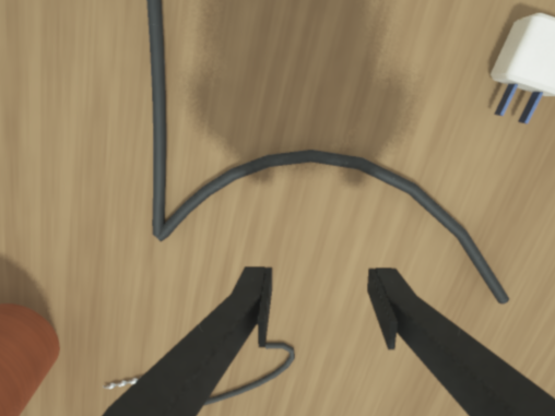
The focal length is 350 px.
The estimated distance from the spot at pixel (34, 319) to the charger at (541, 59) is 13in.
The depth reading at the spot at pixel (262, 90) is 7in.
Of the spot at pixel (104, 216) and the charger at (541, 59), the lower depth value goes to the charger at (541, 59).
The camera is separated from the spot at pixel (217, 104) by 7in.
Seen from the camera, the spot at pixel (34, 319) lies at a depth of 10in.
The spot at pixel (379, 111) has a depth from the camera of 7in.
